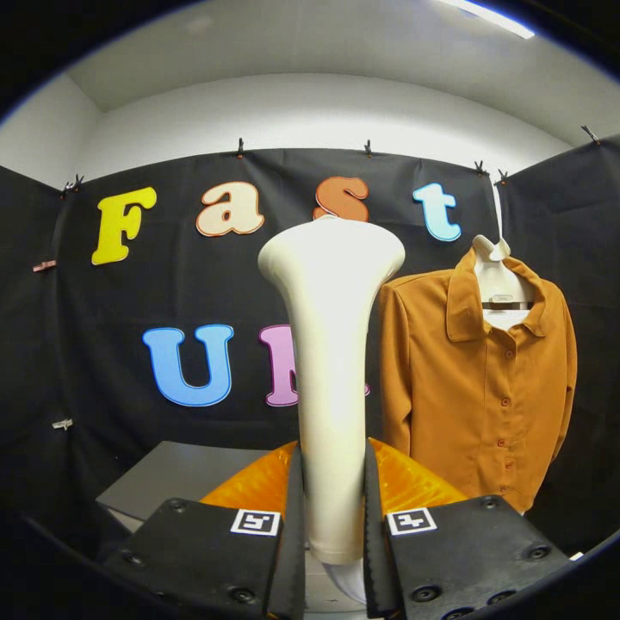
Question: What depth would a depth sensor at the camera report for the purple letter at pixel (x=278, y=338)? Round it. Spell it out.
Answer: eighty-nine centimetres

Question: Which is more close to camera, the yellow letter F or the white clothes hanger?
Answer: the white clothes hanger

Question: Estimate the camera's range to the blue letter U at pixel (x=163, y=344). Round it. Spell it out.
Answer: seventy-nine centimetres

